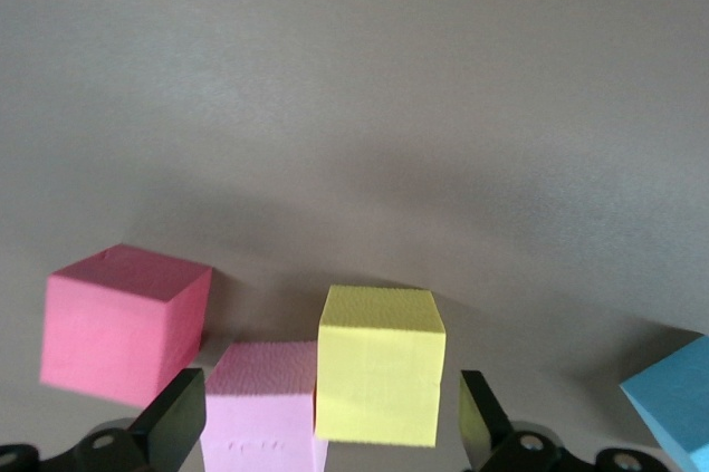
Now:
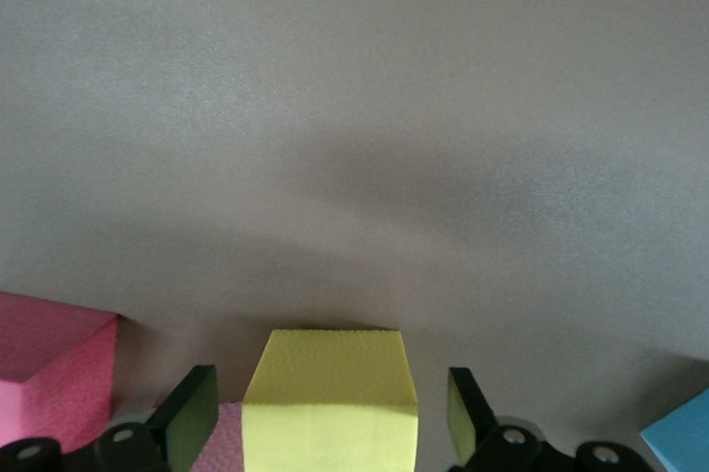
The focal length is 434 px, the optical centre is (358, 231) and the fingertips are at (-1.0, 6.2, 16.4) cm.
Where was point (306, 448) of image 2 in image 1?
[363, 361]
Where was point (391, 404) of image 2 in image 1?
[426, 332]
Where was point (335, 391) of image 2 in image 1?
[384, 322]
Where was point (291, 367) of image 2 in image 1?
[350, 308]
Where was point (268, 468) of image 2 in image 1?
[334, 375]
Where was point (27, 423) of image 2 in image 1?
[165, 332]
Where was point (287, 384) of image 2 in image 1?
[348, 317]
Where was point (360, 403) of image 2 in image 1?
[404, 330]
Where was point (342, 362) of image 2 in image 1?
[387, 306]
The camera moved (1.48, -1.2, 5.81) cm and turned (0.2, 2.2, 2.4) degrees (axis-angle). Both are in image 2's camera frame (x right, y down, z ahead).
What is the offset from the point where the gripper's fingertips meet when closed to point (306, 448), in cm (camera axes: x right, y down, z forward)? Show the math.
In image 1: (363, 361)
Lens distortion: small
Without the rotation = (363, 361) rotated by (-0.2, -2.2, -2.4) degrees = (352, 363)
Disparity in y = 363 - 448 = -85 px
Pixels from centre = 363 - 231 = 132 px
Depth = (focal length · move down - pixels from centre · move ahead) / disparity = (434 · (-1.2) - 132 · 5.81) / (-85) = (-520.8 - 766.92) / (-85) = -1287.72 / (-85) = 15.1 cm
Right of the camera = (x - centre x) · depth / focal length = (306 - 358) · 15.1 / 434 = -1.8 cm
Down from the camera = (y - centre y) · depth / focal length = (448 - 231) · 15.1 / 434 = 7.5 cm
From the fingertips = (right, down, depth) - fingertips = (-1.8, 7.5, 15.1) - (-1.0, 6.2, 16.4) = (-0.8, 1.3, -1.3) cm
Would the fingertips close on that exact spot? maybe
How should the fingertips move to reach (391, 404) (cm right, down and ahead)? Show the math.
In image 1: (426, 332)
Lens distortion: small
Without the rotation = (426, 332) rotated by (-0.2, -2.2, -2.4) degrees = (413, 330)
Disparity in y = 330 - 404 = -74 px
Pixels from centre = 330 - 231 = 99 px
Depth = (focal length · move down - pixels from centre · move ahead) / disparity = (434 · (-1.2) - 99 · 5.81) / (-74) = (-520.8 - 575.19) / (-74) = -1095.99 / (-74) = 14.8 cm
Right of the camera = (x - centre x) · depth / focal length = (391 - 358) · 14.8 / 434 = 1.1 cm
Down from the camera = (y - centre y) · depth / focal length = (404 - 231) · 14.8 / 434 = 5.9 cm
From the fingertips = (right, down, depth) - fingertips = (1.1, 5.9, 14.8) - (-1.0, 6.2, 16.4) = (2.1, -0.3, -1.6) cm
Would the fingertips close on that exact spot? maybe
